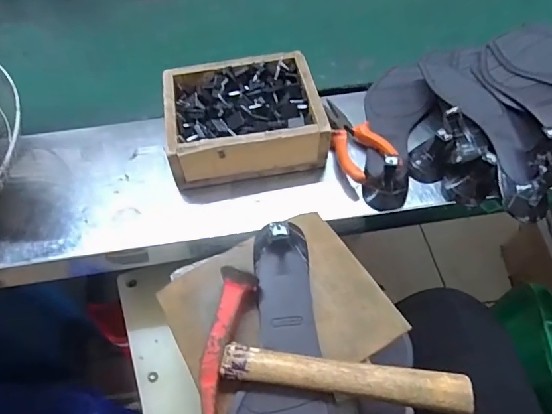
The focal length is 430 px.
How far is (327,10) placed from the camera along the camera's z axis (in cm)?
82.0

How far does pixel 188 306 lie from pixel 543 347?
0.518 metres

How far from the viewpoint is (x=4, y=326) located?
0.962 metres

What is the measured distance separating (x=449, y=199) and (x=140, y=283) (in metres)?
0.394

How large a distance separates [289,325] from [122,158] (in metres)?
0.307

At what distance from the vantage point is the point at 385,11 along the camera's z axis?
78.5 centimetres

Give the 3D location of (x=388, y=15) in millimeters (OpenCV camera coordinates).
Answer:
(203, -347, 782)

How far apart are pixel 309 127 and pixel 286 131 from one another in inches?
1.00

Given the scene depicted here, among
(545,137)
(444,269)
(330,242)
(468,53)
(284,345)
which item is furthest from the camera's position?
(444,269)

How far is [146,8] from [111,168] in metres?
0.441

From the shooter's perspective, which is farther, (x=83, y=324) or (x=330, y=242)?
(x=83, y=324)

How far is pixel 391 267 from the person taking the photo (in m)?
1.233

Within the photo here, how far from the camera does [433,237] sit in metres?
1.388

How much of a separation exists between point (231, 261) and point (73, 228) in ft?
0.654

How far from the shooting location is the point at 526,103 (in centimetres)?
50.6

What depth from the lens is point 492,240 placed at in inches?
51.02

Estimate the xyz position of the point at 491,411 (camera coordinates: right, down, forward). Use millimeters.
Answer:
(228, 216, 460)

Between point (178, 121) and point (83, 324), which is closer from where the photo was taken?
point (178, 121)

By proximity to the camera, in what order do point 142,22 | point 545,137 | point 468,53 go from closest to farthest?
point 545,137
point 468,53
point 142,22

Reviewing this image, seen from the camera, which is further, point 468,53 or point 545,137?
point 468,53

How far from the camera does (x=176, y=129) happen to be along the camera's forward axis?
0.476 metres

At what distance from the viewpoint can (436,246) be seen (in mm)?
1387

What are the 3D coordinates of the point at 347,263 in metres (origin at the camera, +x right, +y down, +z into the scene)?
(0.068, 0.054, 0.409)
